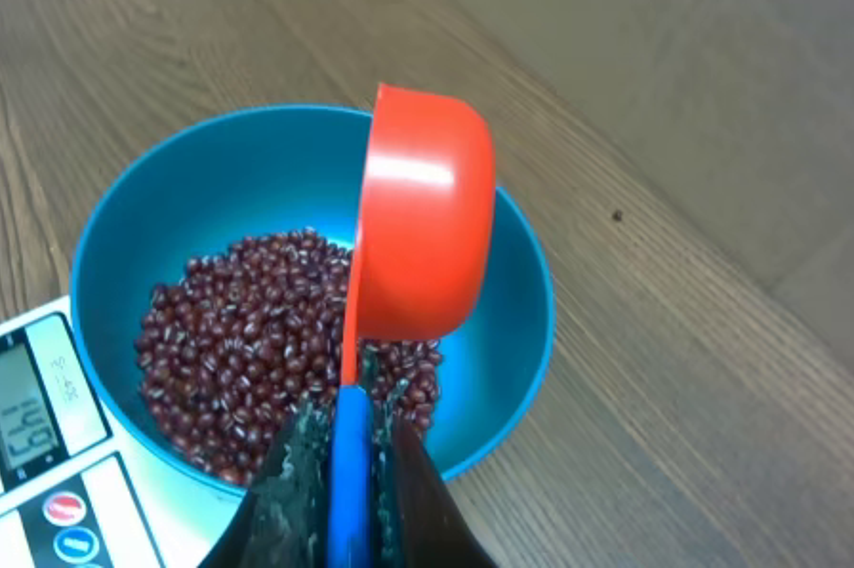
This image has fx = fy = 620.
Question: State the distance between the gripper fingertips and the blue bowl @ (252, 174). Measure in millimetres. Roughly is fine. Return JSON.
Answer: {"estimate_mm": 204}

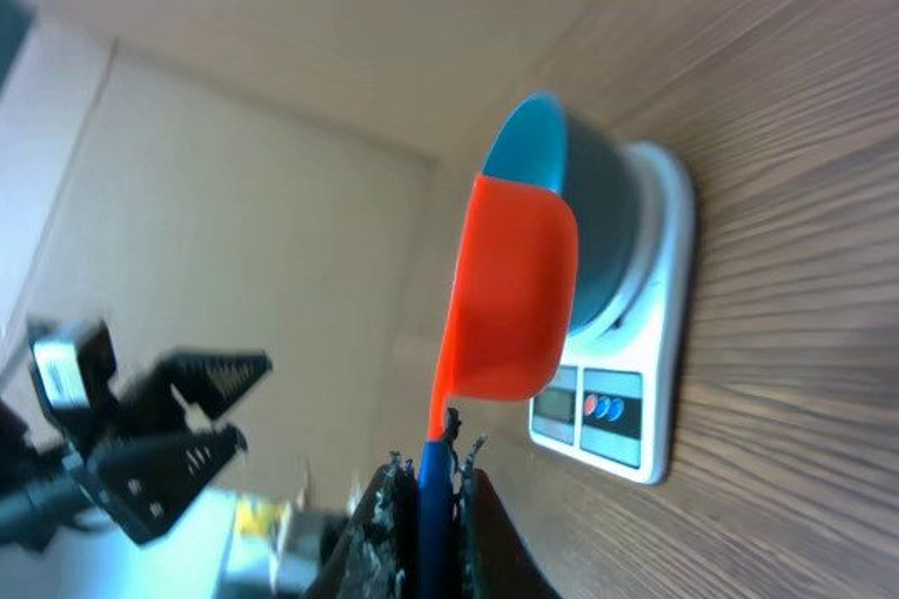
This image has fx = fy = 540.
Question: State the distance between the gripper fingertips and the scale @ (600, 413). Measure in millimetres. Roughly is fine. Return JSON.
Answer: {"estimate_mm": 277}

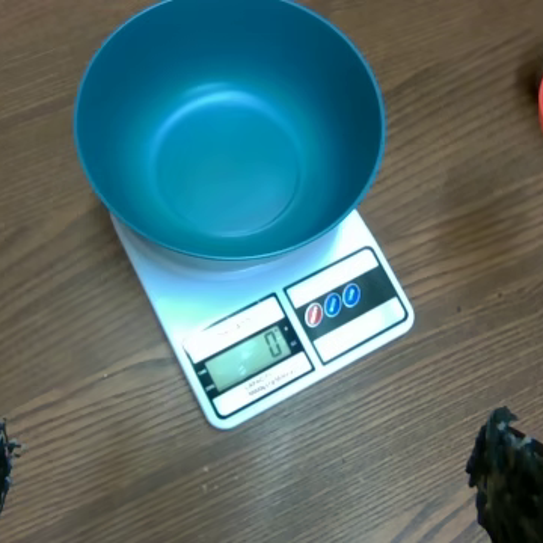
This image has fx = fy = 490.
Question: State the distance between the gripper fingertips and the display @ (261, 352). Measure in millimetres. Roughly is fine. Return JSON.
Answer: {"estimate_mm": 218}

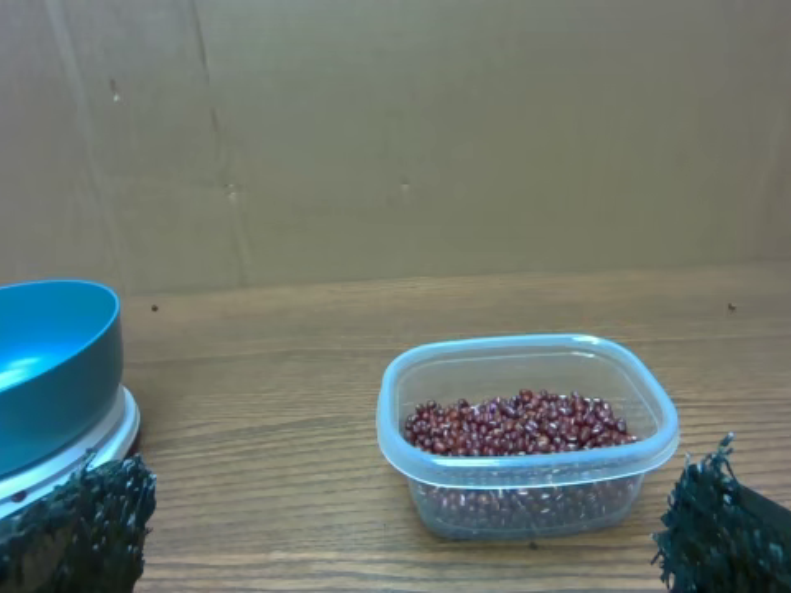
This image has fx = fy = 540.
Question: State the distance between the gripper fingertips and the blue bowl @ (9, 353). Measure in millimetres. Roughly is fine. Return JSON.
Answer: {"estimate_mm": 433}

